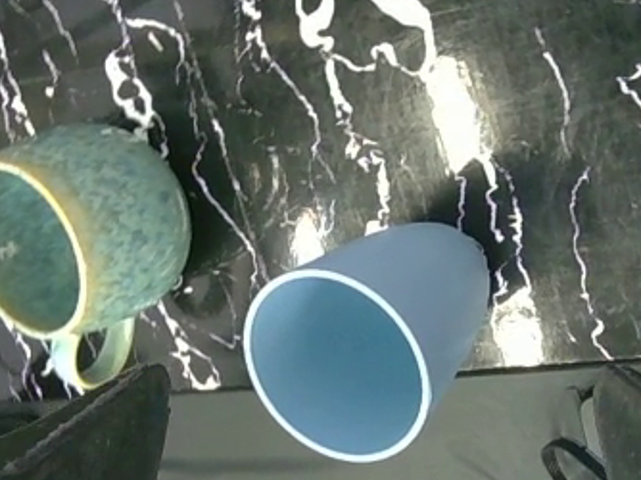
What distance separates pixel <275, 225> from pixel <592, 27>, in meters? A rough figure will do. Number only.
0.19
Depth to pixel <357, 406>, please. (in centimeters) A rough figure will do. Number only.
31
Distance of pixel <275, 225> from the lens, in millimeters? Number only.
404
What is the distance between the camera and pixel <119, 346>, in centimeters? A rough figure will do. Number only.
45
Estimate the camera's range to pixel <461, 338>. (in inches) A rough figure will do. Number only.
11
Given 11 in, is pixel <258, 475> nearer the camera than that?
No
